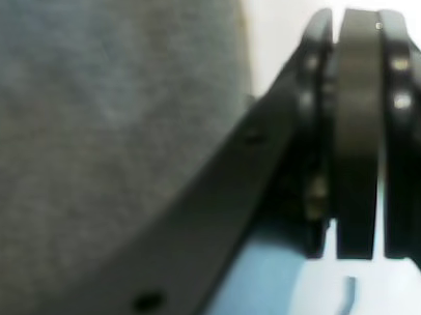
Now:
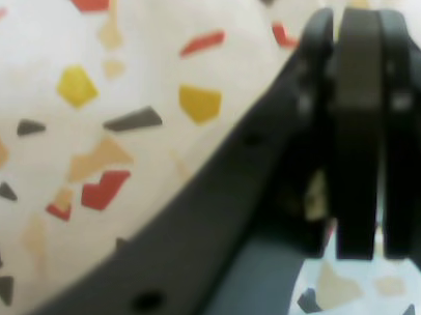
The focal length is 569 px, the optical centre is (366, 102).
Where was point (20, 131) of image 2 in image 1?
out of view
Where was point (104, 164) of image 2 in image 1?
out of view
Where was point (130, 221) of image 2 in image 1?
out of view
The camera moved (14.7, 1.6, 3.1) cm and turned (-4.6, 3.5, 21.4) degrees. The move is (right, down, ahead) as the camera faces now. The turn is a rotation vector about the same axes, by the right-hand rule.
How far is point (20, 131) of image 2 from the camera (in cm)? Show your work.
In image 1: out of view, so can't triangulate
Depth by eye ~ 16.8 cm
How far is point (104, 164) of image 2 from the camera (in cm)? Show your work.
In image 1: out of view, so can't triangulate
Depth by eye ~ 17.0 cm
